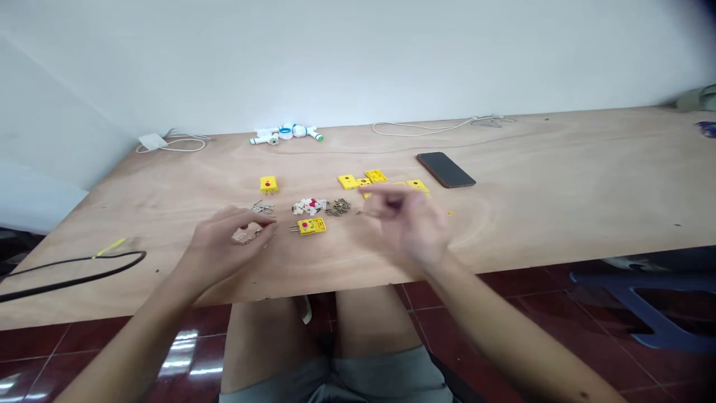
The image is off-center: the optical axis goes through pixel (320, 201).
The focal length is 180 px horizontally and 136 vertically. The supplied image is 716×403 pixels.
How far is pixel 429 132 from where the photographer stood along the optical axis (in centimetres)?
56.2

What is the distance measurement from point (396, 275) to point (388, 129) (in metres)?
0.557

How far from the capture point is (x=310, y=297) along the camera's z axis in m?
0.920

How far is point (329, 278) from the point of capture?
274 millimetres

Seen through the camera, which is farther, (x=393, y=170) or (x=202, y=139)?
(x=202, y=139)

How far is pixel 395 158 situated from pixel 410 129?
0.702 feet

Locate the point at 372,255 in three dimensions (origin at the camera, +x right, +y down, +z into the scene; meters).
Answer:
(0.088, 0.121, 0.296)

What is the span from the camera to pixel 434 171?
0.424m

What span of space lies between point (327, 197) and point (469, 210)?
289 mm

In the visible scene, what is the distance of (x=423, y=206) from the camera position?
0.543 feet

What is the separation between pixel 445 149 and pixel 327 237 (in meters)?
0.474

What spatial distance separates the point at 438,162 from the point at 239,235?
50.9cm

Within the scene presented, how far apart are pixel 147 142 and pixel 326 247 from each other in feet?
2.028

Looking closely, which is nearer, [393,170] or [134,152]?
[393,170]

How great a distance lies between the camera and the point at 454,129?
1.865 feet

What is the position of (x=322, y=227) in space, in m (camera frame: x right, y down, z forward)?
(0.004, 0.066, 0.324)

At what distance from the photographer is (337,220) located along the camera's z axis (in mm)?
342

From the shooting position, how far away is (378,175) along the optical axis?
417 mm

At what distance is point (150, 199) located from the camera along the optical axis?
0.395 metres

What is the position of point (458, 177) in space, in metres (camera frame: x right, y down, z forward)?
(0.325, -0.072, 0.412)
